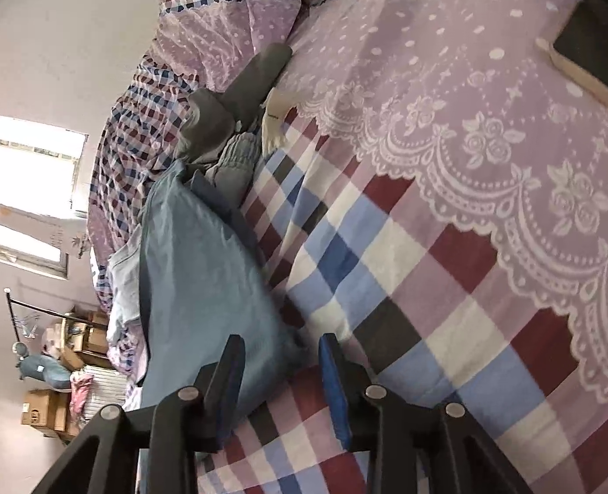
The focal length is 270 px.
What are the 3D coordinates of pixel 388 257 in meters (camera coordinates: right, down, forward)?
(0.036, 0.004, 0.110)

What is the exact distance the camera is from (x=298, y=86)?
0.26 metres

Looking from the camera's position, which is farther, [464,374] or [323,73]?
[323,73]

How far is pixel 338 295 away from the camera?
0.13 m

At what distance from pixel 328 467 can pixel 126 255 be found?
788mm

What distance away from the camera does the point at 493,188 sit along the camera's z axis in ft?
0.25

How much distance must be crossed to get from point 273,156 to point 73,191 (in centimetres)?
138.0

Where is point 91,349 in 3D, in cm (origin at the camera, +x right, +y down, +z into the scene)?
(-129.1, 59.9, 116.9)

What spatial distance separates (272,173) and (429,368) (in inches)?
8.63

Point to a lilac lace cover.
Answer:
(506, 121)

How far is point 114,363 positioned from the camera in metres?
0.77

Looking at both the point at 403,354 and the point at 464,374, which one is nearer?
the point at 464,374

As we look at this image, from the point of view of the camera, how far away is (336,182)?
0.16m

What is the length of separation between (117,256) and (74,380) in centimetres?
104.7

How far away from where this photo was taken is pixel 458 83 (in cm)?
9.5

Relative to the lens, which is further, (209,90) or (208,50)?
(208,50)

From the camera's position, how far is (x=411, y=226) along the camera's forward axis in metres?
0.10

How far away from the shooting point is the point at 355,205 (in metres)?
0.13
